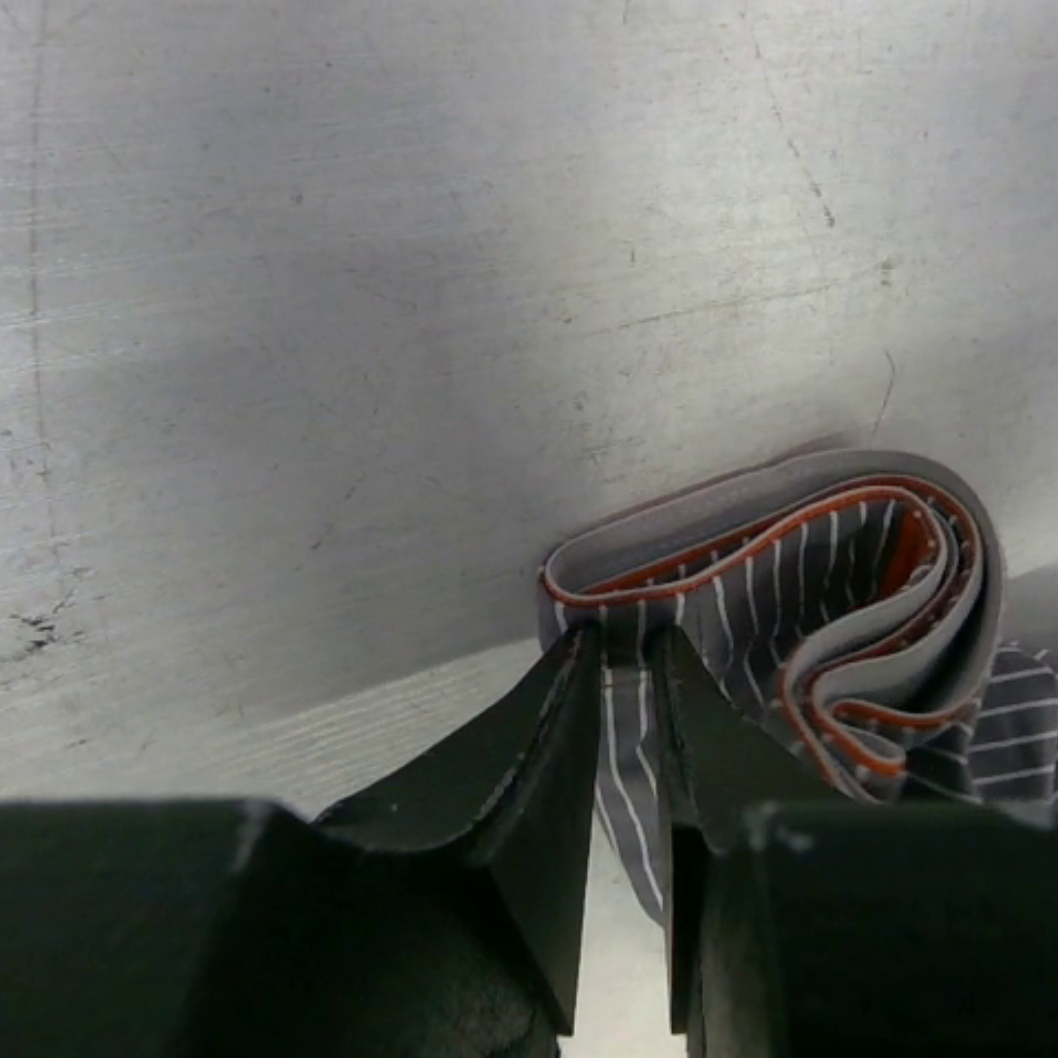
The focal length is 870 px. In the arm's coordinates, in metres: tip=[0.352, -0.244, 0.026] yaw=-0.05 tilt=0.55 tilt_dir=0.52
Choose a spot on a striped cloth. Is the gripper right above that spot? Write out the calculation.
Striped cloth: at (831, 584)
Where the gripper would land: (624, 634)
Offset right in the image: about 0.043 m
Offset up in the image: about -0.004 m
Image right, in the arm's axes = (cos(yaw), sin(yaw)) = (cos(-0.05), sin(-0.05)) = (0.999, -0.050)
Image up, in the arm's axes = (-sin(yaw), cos(yaw)) = (0.050, 0.999)
Move = offset right * image right + offset up * image up = 0.043 * (0.999, -0.050) + (-0.004) * (0.050, 0.999) = (0.043, -0.006) m
Target = tip + move = (0.352, -0.244) + (0.043, -0.006) = (0.395, -0.250) m
Length of the move = sqrt(0.043^2 + (-0.006)^2) = 0.043 m
Lined up (within 0.02 m)? 0.043 >= 0.02, so no
